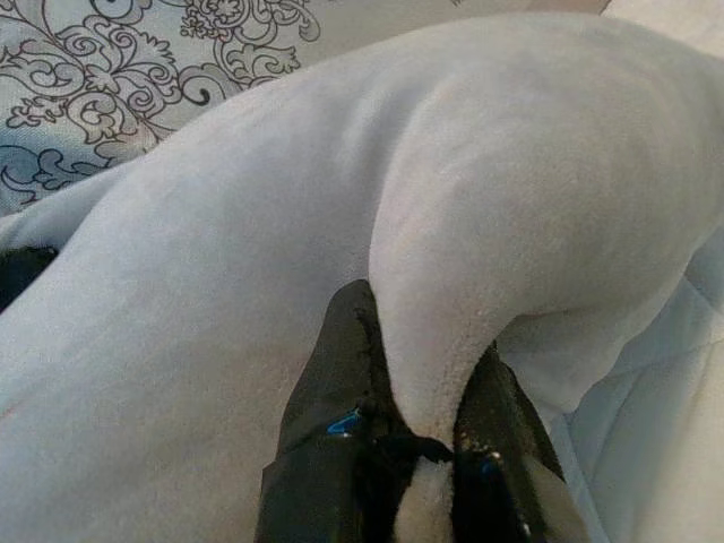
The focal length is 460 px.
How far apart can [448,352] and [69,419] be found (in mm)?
70

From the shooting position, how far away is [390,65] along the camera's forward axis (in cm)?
12.9

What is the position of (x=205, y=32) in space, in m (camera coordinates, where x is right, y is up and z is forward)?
(-0.120, 0.181, 0.347)

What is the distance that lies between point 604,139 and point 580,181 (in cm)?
1.8

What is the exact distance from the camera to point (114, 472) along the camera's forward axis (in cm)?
7.7

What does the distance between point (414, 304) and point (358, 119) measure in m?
0.068

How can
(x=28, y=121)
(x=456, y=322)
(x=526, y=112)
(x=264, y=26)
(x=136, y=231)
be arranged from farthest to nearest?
(x=264, y=26) → (x=28, y=121) → (x=136, y=231) → (x=526, y=112) → (x=456, y=322)

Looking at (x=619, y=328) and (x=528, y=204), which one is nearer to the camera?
(x=528, y=204)

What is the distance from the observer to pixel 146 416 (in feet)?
0.271

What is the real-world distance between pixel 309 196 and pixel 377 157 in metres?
0.019

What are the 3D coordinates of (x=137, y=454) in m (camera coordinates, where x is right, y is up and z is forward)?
(-0.039, -0.033, 0.079)

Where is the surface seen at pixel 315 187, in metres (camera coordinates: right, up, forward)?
(-0.011, 0.020, 0.113)

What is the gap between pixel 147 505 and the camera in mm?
76

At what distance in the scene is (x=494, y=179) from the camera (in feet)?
0.247

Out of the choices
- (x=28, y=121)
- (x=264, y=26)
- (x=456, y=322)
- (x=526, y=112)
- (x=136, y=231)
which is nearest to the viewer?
(x=456, y=322)

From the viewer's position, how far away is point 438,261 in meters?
0.069

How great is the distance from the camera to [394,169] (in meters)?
0.108

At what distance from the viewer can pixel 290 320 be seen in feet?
0.329

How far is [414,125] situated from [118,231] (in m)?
0.081

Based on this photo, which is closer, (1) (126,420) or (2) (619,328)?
(1) (126,420)

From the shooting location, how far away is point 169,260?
10.4cm

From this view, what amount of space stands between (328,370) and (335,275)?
0.043 meters
